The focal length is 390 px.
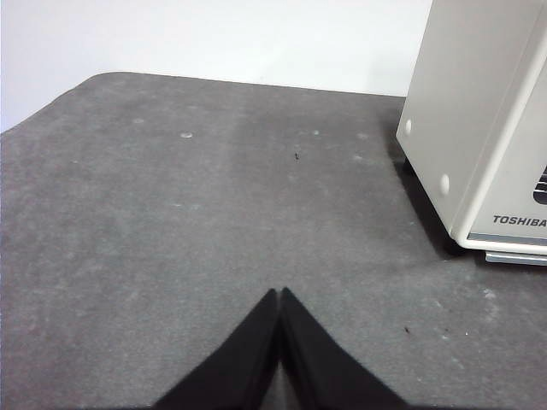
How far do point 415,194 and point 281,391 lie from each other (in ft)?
0.905

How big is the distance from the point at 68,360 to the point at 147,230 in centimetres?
12.7

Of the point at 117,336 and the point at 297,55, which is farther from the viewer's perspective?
the point at 297,55

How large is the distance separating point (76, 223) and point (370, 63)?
21.78 inches

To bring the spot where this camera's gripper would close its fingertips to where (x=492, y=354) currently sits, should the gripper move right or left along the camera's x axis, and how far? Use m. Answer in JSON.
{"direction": "right", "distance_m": 0.139}

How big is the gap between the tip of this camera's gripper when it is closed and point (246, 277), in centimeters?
17.7

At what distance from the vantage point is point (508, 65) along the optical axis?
0.813ft

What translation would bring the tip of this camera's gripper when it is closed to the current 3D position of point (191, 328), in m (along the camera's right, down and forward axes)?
(-0.058, 0.051, 0.130)

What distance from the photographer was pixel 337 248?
0.334m

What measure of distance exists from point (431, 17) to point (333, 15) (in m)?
0.295

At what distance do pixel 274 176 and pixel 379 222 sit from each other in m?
0.127

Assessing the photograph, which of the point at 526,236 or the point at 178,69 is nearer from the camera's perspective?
the point at 526,236

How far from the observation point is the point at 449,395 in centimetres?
23.0

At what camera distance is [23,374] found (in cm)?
21.8

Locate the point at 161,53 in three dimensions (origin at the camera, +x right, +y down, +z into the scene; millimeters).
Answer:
(-207, -266, 681)

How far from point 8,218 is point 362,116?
482 mm

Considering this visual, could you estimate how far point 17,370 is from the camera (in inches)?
8.64

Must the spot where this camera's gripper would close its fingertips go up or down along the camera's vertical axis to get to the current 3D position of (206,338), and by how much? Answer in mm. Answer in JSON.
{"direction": "down", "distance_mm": 55}

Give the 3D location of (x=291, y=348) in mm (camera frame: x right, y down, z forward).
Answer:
(3, 32, 88)

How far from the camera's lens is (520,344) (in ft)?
0.869

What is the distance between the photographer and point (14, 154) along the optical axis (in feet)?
1.389

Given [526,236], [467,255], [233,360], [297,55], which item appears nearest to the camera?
[233,360]

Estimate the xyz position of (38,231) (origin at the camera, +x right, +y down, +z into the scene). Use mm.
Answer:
(-198, 22, 320)

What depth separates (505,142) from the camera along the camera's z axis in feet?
0.839

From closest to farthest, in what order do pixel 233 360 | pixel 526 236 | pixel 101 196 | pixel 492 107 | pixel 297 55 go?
pixel 233 360
pixel 492 107
pixel 526 236
pixel 101 196
pixel 297 55

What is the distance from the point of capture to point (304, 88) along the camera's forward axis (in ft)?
2.334

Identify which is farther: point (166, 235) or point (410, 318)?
point (166, 235)
